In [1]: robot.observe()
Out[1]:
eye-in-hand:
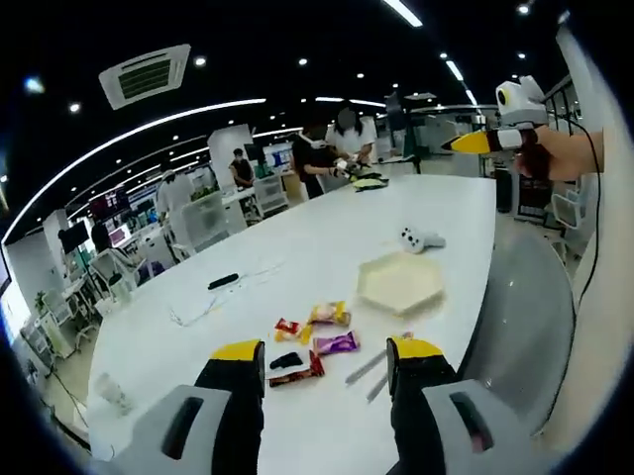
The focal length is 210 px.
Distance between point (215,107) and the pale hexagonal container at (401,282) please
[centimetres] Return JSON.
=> {"estimate_cm": 438.1}
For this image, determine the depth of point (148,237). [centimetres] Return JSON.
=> {"estimate_cm": 212.4}
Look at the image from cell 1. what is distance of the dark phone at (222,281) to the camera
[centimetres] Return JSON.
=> {"estimate_cm": 63.6}
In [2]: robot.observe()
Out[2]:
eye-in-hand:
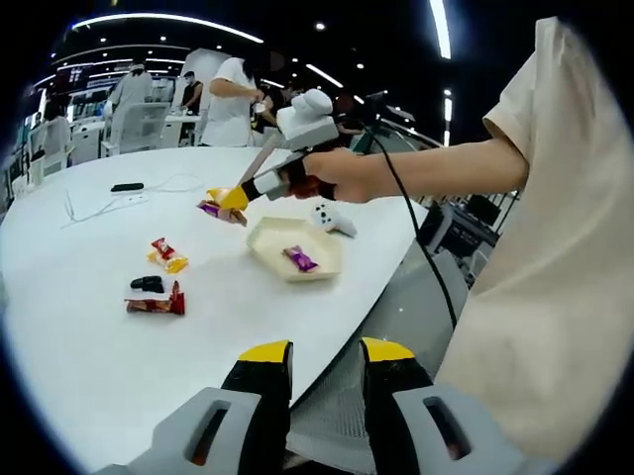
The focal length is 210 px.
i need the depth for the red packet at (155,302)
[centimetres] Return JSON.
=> {"estimate_cm": 21.0}
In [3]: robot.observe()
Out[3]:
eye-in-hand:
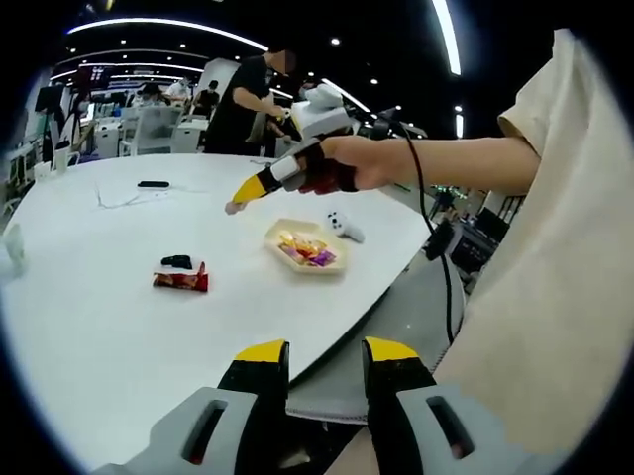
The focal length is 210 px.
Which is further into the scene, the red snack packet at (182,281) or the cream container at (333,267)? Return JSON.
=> {"estimate": "cream container"}
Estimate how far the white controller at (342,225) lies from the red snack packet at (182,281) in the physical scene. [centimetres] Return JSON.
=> {"estimate_cm": 47.9}
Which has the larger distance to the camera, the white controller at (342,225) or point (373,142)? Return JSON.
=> {"estimate": "white controller at (342,225)"}
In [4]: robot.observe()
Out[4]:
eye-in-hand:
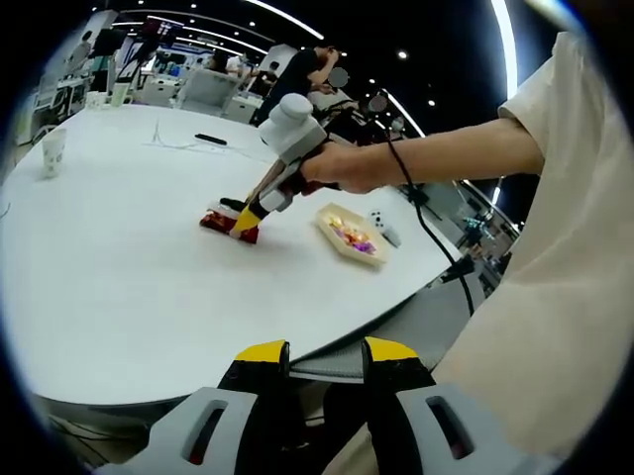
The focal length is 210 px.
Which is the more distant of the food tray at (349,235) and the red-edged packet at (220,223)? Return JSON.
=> {"estimate": "food tray"}
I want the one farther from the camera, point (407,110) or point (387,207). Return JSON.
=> {"estimate": "point (407,110)"}
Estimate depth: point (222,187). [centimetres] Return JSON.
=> {"estimate_cm": 40.9}
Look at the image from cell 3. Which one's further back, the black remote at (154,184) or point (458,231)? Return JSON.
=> {"estimate": "point (458,231)"}
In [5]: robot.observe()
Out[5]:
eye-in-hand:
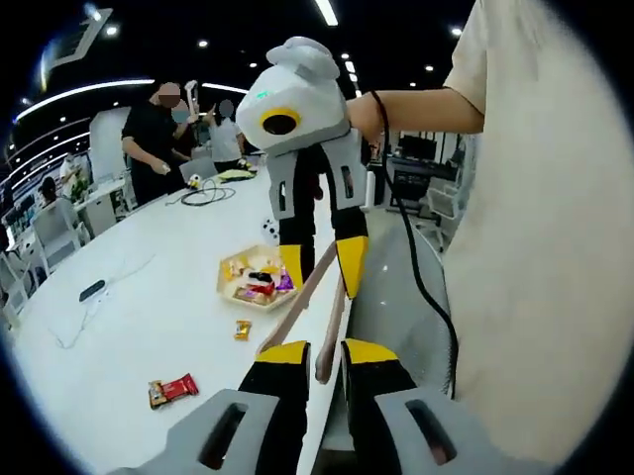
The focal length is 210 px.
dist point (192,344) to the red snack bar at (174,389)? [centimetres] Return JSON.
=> {"estimate_cm": 10.2}
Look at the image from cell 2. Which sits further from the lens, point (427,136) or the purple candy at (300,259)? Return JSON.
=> {"estimate": "point (427,136)"}
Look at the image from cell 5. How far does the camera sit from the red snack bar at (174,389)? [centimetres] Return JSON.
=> {"estimate_cm": 19.4}
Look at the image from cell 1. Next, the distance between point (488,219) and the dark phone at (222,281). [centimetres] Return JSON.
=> {"estimate_cm": 101.2}
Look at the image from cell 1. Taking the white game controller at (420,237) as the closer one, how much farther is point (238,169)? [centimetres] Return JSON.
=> {"estimate_cm": 341.0}
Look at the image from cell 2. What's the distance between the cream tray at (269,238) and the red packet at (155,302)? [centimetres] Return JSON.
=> {"estimate_cm": 29.0}
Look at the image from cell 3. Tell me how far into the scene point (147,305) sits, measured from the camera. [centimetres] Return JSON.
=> {"estimate_cm": 22.2}
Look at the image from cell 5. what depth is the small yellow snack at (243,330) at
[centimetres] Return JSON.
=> {"estimate_cm": 32.9}
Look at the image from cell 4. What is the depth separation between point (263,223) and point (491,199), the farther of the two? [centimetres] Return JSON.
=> {"estimate_cm": 360.8}
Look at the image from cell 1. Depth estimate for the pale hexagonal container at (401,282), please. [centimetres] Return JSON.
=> {"estimate_cm": 46.5}
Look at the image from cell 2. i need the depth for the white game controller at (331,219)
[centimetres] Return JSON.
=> {"estimate_cm": 59.2}
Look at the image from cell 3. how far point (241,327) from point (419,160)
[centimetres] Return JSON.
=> {"estimate_cm": 32.8}
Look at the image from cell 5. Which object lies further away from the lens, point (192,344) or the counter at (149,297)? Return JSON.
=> {"estimate": "counter at (149,297)"}
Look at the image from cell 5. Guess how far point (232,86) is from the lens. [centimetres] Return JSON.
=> {"estimate_cm": 351.6}
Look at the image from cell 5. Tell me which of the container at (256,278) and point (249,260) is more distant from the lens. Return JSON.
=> {"estimate": "point (249,260)"}
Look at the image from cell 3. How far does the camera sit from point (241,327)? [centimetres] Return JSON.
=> {"estimate_cm": 27.4}
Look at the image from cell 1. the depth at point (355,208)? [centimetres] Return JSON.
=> {"estimate_cm": 107.7}
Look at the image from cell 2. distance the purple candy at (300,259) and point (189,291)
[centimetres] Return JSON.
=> {"estimate_cm": 22.1}
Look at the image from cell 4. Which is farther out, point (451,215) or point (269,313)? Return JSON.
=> {"estimate": "point (451,215)"}
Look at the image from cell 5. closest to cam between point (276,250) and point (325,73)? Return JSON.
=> {"estimate": "point (325,73)"}
